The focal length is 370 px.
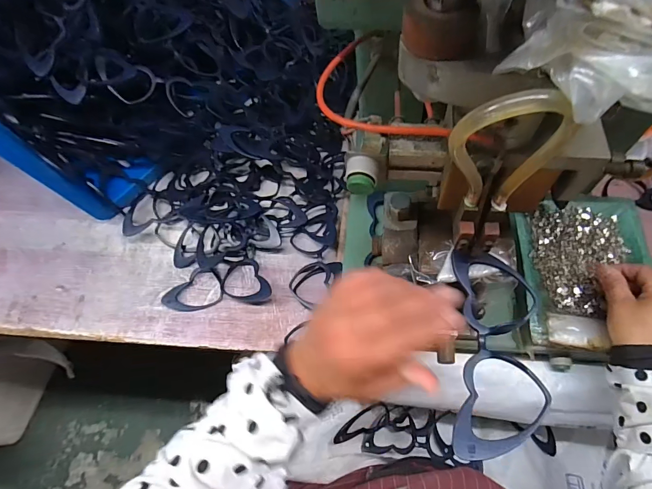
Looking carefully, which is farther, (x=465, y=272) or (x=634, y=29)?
(x=465, y=272)

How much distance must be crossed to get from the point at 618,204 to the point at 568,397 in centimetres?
24.3

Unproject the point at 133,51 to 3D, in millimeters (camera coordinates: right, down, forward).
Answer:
(-264, -269, 545)

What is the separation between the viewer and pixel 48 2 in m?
0.500

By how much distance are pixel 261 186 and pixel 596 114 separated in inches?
19.32

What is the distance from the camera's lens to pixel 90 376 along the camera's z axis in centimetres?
127.9

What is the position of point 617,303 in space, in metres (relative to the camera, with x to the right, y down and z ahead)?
(0.289, 0.058, 0.330)

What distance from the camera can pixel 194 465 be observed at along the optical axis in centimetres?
28.3

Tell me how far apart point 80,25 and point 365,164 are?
465 mm

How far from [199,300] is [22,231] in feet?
1.010

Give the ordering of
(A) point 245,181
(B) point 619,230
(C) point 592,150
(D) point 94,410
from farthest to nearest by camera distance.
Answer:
1. (D) point 94,410
2. (A) point 245,181
3. (B) point 619,230
4. (C) point 592,150

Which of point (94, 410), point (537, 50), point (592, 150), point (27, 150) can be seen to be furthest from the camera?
point (94, 410)

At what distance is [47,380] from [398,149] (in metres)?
1.430

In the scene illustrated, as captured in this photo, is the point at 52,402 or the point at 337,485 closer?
the point at 337,485

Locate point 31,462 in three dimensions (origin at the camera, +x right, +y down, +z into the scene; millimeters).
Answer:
(-838, 627, 1163)

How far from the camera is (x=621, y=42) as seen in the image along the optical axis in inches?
4.66

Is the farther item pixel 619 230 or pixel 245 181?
pixel 245 181

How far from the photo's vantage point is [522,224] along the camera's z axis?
0.418 meters

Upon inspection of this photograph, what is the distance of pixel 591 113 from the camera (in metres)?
0.131

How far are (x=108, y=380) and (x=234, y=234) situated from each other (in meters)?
1.073

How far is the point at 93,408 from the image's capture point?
122.6 cm

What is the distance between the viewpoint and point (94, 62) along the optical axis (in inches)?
20.14

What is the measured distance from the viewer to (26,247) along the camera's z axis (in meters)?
0.587
